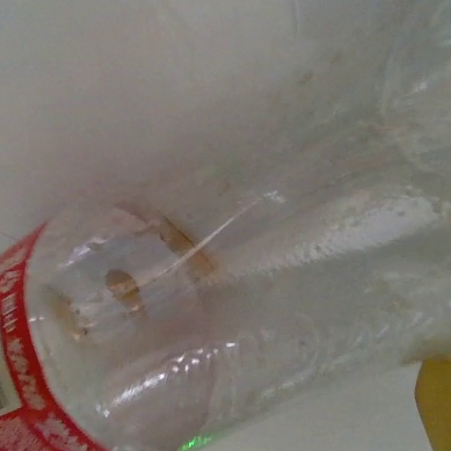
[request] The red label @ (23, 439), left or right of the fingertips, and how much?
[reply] left 3.4 centimeters
